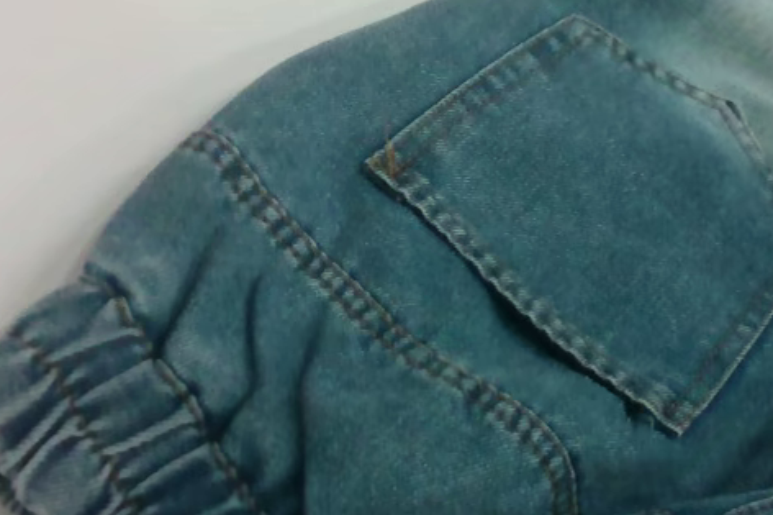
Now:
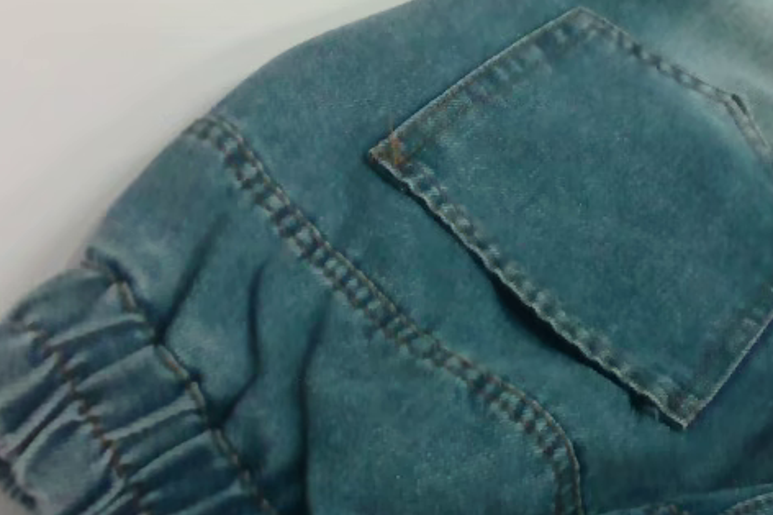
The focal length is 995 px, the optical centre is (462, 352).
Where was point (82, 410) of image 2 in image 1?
[81, 426]
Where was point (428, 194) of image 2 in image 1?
[423, 203]
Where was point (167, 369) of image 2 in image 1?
[165, 383]
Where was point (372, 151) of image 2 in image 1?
[368, 162]
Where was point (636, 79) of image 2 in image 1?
[630, 86]
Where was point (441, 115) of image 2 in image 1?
[436, 124]
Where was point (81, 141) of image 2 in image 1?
[78, 155]
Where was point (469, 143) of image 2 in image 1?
[464, 152]
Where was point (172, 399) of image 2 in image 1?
[171, 413]
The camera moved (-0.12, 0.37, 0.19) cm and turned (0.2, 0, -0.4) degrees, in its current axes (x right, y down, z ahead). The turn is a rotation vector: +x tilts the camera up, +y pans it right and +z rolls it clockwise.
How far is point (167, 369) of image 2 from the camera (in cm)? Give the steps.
Match in image 1: (165, 383)
Lens distortion: small
With the camera's turn undone = (165, 383) rotated by (-0.2, 0, 0.4) degrees = (165, 384)
Disparity in y = 384 - 369 = 15 px
Pixels from centre = 384 - 352 = 32 px
Depth = (focal length · move down - pixels from centre · move ahead) / disparity = (995 · 0.37 - 32 · 0.19) / 15 = (368.15 - 6.08) / 15 = 362.07 / 15 = 24.1 cm
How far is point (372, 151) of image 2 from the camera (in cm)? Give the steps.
Match in image 1: (368, 162)
Lens distortion: small
With the camera's turn undone = (368, 162) rotated by (-0.2, 0, 0.4) degrees = (369, 165)
Disparity in y = 165 - 151 = 14 px
Pixels from centre = 165 - 352 = -187 px
Depth = (focal length · move down - pixels from centre · move ahead) / disparity = (995 · 0.37 - (-187) · 0.19) / 14 = (368.15 - (-35.53)) / 14 = 403.68 / 14 = 28.8 cm
